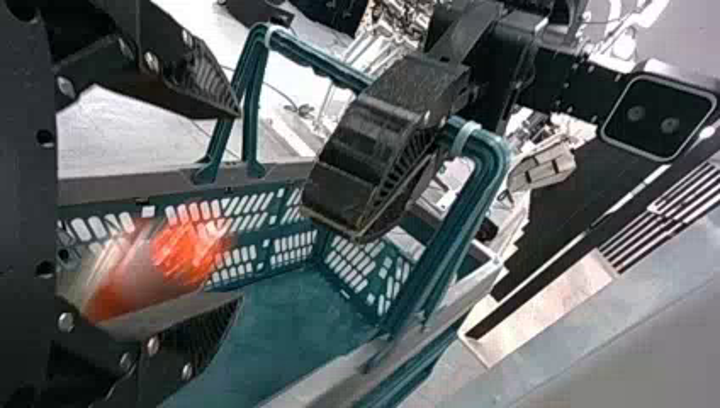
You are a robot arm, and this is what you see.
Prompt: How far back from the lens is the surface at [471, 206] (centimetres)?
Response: 15.6

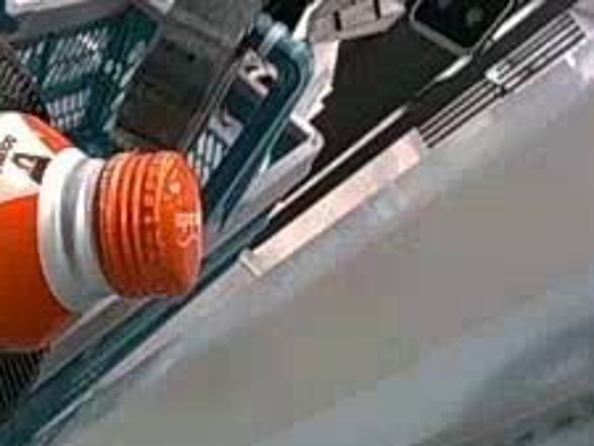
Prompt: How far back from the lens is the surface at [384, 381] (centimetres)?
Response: 21.0

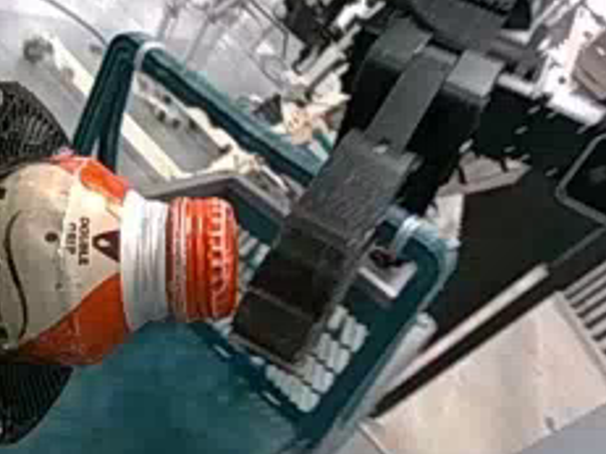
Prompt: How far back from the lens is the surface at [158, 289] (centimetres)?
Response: 14.2

